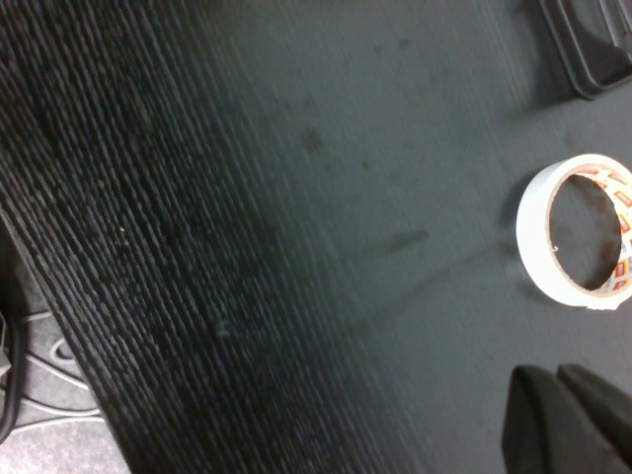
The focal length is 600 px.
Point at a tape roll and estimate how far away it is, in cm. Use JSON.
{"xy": [602, 170], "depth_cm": 40.5}
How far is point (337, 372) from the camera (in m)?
0.335
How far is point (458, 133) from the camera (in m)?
0.375
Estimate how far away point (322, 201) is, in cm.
33.5
